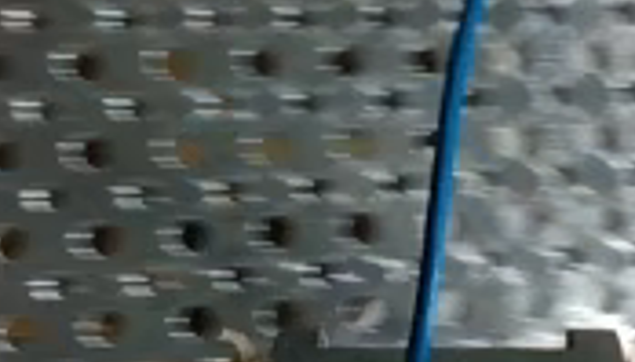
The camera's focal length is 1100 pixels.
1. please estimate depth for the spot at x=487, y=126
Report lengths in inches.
10.4
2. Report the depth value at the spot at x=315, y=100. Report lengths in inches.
10.3
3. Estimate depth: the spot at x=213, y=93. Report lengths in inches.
10.3
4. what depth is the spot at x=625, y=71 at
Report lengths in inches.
10.5
